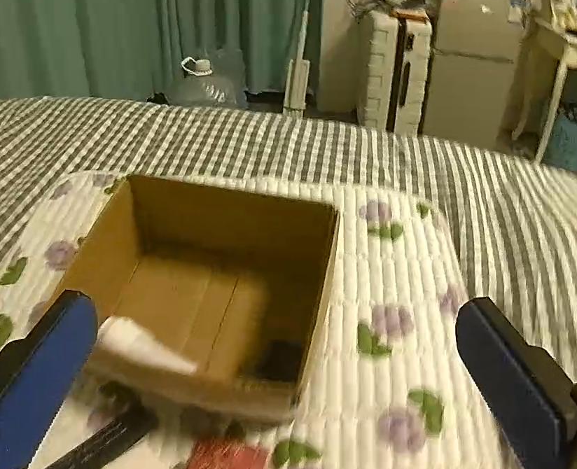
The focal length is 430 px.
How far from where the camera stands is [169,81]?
92.70 inches

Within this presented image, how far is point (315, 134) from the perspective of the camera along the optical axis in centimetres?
67.3

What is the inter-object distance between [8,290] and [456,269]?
0.529m

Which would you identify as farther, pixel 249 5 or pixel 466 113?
pixel 249 5

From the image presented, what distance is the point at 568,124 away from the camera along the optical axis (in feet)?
5.698

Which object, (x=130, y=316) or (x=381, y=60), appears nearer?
(x=130, y=316)

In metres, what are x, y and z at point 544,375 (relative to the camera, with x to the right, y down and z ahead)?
(0.052, 0.031, 0.074)

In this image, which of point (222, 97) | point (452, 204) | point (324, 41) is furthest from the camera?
point (324, 41)

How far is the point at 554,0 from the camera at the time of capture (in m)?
1.596

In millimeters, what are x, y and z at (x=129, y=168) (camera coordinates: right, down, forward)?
(-237, -94, 610)

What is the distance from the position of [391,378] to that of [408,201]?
0.266 meters

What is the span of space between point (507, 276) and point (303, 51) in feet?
6.606

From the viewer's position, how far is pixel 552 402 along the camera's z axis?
0.067 m

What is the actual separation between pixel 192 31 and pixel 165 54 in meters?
0.209

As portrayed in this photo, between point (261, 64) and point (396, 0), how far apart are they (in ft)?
2.988

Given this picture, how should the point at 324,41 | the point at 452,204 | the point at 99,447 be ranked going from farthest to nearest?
the point at 324,41 > the point at 452,204 > the point at 99,447

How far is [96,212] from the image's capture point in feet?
1.771

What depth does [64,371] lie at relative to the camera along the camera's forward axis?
0.088m

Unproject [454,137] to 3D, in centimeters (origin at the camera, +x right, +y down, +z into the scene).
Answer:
(81.1, -45.1, 195.1)

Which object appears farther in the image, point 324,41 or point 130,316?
point 324,41

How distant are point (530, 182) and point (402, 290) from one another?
30.9 cm

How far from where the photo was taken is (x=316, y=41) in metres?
2.142

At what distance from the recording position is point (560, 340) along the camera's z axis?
14.15 inches
